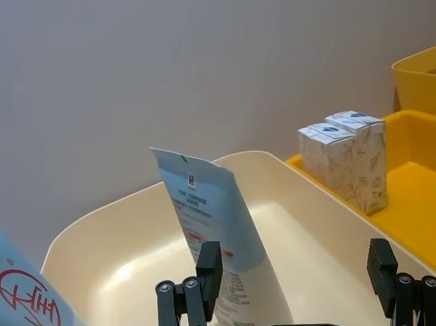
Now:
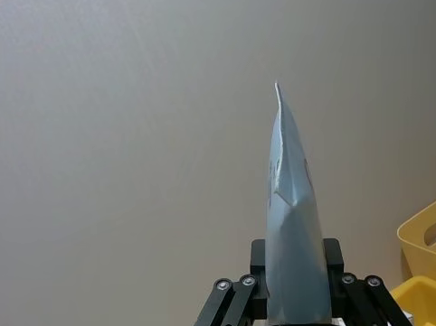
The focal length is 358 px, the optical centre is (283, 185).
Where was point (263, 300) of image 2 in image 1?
moved
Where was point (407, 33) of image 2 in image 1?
out of view
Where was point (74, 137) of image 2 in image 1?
out of view
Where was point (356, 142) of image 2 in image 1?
out of view
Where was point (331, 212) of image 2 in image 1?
[323, 30]
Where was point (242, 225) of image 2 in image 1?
[225, 22]
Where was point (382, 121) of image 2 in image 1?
out of view
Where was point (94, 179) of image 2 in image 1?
out of view
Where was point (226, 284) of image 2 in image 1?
on the gripper
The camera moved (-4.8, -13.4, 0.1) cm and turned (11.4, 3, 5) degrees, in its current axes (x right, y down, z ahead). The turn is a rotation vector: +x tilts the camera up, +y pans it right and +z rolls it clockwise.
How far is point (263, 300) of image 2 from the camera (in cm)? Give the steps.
Same point in image 1: it moved, so can't triangulate
Estimated depth: about 14.7 cm
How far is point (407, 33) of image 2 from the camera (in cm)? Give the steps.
Same point in image 1: out of view, so can't triangulate
Estimated depth: about 45.2 cm
